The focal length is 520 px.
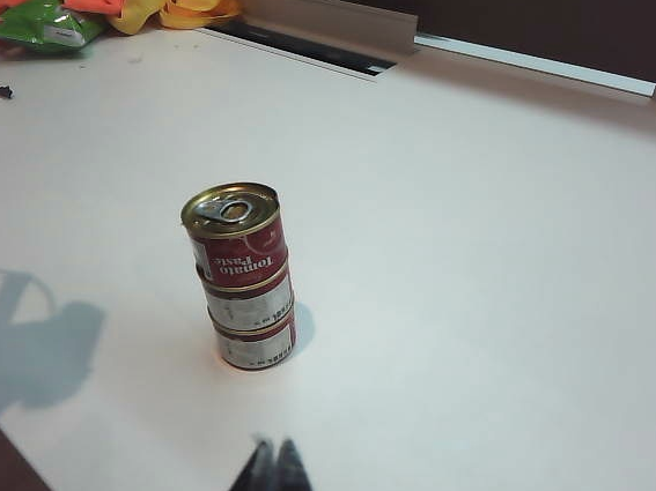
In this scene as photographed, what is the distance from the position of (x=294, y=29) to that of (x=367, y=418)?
717mm

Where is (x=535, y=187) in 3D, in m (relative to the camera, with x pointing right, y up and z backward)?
(0.192, 0.054, -0.489)

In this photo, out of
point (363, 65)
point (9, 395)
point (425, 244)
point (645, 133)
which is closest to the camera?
point (9, 395)

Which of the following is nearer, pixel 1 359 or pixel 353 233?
pixel 1 359

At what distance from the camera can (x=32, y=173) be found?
0.528 m

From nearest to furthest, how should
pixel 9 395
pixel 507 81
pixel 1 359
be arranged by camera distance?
pixel 9 395 → pixel 1 359 → pixel 507 81

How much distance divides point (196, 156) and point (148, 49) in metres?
0.358

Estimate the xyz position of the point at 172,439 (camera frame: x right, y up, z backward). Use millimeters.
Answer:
(-88, -110, -299)

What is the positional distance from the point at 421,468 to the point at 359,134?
1.253 ft

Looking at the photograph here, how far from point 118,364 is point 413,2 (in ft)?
2.068

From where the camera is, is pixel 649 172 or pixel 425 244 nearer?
pixel 425 244

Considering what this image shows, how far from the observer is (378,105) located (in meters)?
0.632

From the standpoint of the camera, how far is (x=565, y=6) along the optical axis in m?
0.622

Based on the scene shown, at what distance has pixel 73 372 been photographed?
33.7 centimetres

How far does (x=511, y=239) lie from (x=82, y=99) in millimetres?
545

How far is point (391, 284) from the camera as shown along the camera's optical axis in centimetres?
39.2

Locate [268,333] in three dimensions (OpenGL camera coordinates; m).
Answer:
(-0.035, -0.053, -0.316)

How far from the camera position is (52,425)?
1.010 feet

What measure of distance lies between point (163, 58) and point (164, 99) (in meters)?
0.151

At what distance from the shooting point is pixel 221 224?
279 millimetres

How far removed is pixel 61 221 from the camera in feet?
1.525

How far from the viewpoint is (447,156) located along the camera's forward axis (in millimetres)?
536

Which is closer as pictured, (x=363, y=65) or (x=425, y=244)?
(x=425, y=244)
